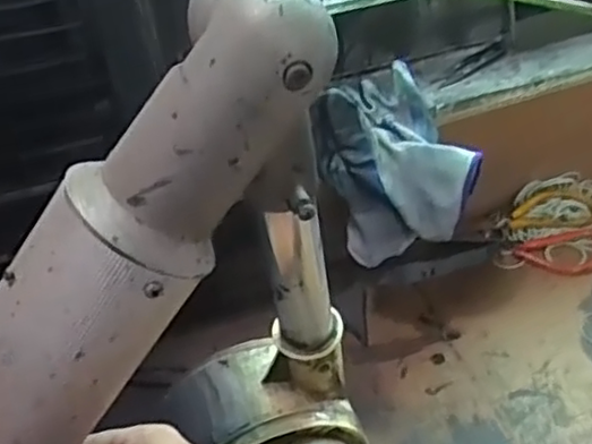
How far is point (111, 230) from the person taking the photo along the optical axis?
0.27m

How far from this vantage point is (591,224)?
31.30 inches

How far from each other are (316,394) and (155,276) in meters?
0.20

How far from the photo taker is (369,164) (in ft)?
2.05

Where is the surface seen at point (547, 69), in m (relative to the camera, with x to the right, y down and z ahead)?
(0.267, -0.162, 0.771)

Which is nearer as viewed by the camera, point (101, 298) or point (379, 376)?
point (101, 298)

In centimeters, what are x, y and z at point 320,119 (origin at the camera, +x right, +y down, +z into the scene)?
(2.1, -8.6, 62.4)

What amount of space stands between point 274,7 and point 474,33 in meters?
0.61

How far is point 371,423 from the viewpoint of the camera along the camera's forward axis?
2.165ft

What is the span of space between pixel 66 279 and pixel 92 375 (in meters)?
0.04

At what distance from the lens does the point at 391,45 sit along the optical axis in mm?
774

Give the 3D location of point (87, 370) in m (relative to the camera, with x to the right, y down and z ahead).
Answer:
(-0.079, 0.056, 0.286)

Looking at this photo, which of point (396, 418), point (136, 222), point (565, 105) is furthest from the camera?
point (565, 105)

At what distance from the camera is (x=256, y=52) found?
9.86 inches

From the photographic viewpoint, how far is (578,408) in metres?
0.64

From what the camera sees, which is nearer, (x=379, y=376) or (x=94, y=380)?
(x=94, y=380)

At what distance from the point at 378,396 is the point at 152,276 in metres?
0.44

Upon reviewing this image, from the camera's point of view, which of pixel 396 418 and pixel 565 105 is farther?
pixel 565 105

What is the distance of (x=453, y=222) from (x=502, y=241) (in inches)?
8.66

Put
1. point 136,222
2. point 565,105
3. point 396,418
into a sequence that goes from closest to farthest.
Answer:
point 136,222
point 396,418
point 565,105

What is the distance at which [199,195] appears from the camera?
0.889ft

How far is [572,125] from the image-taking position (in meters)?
1.01

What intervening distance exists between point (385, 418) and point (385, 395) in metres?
0.02
